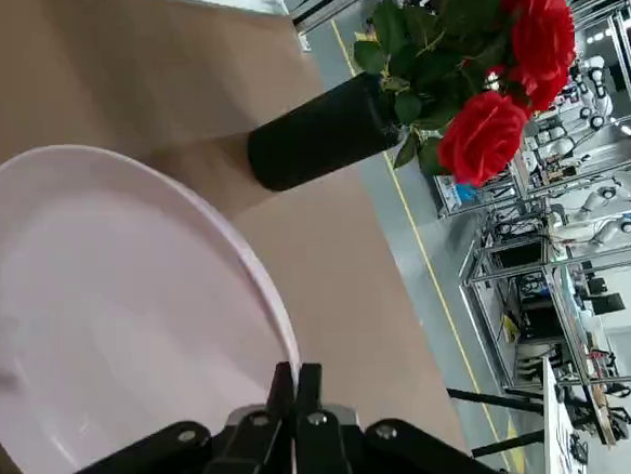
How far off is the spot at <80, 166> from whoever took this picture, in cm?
Around 15.3 cm.

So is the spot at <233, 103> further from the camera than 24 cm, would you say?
Yes.

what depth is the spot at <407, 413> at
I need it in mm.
It's roughly 735 mm from the lens.

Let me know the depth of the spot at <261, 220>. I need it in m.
0.550 m.

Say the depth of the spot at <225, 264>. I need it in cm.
The spot at <225, 264> sits about 16.1 cm away.

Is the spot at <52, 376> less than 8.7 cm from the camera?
No.

